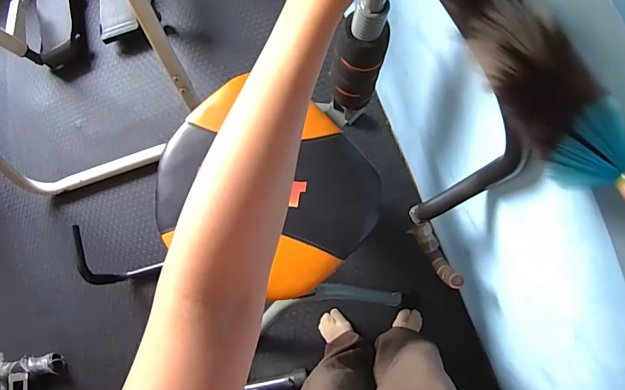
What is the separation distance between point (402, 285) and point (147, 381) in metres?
1.11

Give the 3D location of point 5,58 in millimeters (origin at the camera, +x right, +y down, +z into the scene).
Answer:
(-1348, -480, 1457)

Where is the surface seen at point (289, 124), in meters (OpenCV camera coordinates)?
(-0.013, -0.040, 0.244)

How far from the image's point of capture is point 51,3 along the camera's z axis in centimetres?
131.2

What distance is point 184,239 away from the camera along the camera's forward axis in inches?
8.73

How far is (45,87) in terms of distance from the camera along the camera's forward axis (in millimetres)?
1407

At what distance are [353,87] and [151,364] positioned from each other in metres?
0.58

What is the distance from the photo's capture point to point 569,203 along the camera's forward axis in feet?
1.39

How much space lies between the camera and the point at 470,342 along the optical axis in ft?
4.09

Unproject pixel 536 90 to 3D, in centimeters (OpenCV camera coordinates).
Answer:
(19.3, -8.4, 33.2)

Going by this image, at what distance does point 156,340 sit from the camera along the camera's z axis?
20.6cm

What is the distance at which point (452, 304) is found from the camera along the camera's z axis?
1.25 metres

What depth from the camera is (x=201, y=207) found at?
22.5cm

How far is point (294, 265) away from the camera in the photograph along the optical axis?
0.80 metres

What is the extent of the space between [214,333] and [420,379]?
602 mm
